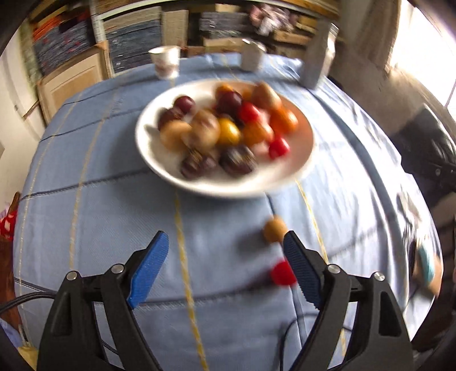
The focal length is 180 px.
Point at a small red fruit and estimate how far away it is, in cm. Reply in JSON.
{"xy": [283, 274], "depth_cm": 14.4}
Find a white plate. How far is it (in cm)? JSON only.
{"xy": [160, 165], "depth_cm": 19.0}
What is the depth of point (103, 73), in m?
0.747
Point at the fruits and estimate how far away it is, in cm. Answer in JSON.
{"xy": [225, 131], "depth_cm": 20.4}
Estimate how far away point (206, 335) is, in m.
0.125
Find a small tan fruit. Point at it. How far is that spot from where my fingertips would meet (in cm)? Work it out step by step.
Where the fingertips would meet: pixel (225, 234), depth ≈ 13.1 cm
Small tan fruit: pixel (274, 229), depth ≈ 16.2 cm
Ahead = object depth - fingertip depth = 16.2 - 13.1 = 3.1 cm
Right of the fingertips ≈ 4.8 cm
Down from the fingertips ≈ 0.5 cm
Straight-line distance = √(ahead² + right² + down²) = √(3.1² + 4.8² + 0.5²) = 5.7 cm
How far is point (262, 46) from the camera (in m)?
0.342
